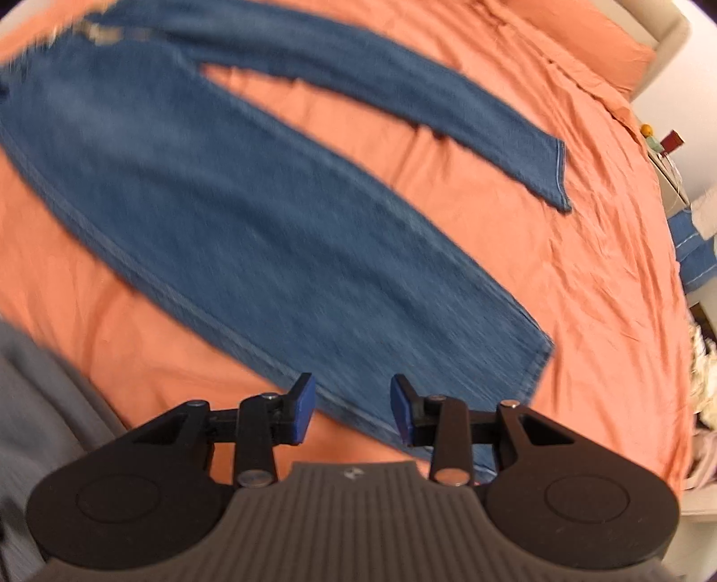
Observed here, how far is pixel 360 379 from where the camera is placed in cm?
25.4

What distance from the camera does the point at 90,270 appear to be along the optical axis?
0.223 meters

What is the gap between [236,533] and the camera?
0.131 ft

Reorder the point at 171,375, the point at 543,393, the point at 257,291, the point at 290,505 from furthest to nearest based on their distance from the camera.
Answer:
the point at 543,393, the point at 257,291, the point at 171,375, the point at 290,505

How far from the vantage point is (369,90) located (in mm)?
362

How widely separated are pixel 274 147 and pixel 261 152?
0.049 ft

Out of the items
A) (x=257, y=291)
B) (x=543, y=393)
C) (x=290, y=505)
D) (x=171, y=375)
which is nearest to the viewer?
(x=290, y=505)

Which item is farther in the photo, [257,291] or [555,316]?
[555,316]

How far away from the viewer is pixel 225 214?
264mm

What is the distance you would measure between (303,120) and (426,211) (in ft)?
0.564

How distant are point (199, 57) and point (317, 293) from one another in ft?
1.217

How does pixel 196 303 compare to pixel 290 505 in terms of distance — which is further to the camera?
pixel 196 303

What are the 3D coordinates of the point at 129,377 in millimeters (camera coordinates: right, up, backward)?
(-173, -57, -202)

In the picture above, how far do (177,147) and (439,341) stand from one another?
0.314m

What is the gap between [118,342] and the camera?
8.23 inches

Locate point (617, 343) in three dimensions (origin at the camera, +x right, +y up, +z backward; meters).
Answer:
(0.358, -0.057, -0.361)

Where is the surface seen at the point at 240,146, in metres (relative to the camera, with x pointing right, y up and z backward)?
(-0.119, 0.154, -0.289)

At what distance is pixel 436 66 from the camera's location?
421 millimetres

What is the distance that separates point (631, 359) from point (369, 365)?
400 mm

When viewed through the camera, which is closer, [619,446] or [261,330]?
[261,330]

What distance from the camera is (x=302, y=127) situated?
32.5 centimetres

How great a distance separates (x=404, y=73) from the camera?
388 millimetres

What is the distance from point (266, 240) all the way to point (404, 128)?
0.230 meters
